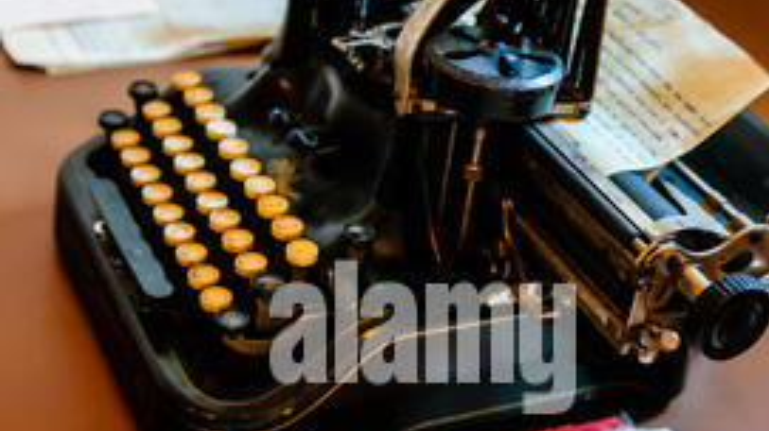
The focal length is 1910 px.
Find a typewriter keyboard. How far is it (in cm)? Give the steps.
Location: (205, 202)
Edge pixels: (137, 83), (265, 324)
Size in the image = √((265 - 137)² + (324 - 83)²) = 273 px
Real size ≈ 14.3 cm
Distance from the camera = focal length · real size / size in the image = 1910 · 14.3 / 273 = 100.0 cm
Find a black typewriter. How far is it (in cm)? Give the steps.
Location: (410, 185)
Edge pixels: (63, 253), (761, 123)
Size in the image = √((761 - 63)² + (253 - 123)²) = 710 px
Real size ≈ 35.4 cm
Distance from the camera = focal length · real size / size in the image = 1910 · 35.4 / 710 = 95.2 cm
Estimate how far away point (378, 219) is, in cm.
97.5
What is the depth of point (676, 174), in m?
0.932
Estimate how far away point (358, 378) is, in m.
0.915
